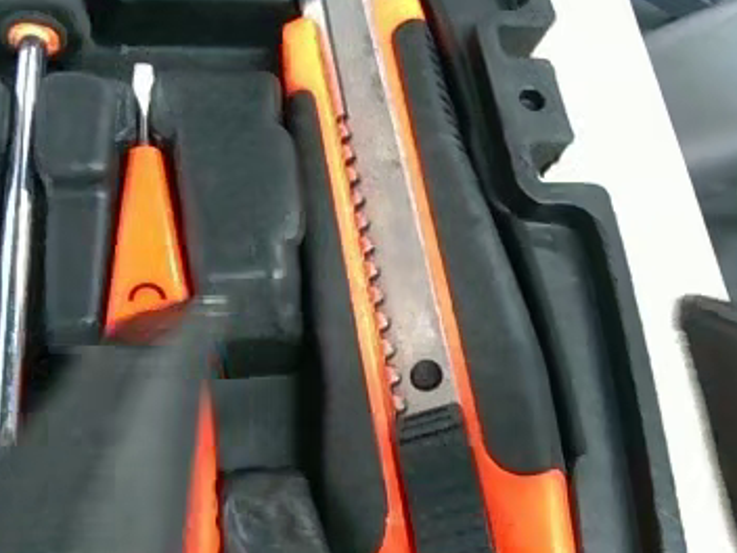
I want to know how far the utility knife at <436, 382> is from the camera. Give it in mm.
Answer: About 130 mm.
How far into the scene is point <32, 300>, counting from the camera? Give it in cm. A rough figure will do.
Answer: Estimated at 13 cm.
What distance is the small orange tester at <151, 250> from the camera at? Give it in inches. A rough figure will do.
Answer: I'd say 5 in.
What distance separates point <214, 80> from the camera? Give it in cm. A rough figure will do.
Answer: Point <214, 80> sits about 15 cm away.
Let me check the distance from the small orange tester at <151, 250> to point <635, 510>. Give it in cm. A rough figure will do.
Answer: Roughly 9 cm in a straight line.
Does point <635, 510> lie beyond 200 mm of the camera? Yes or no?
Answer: no
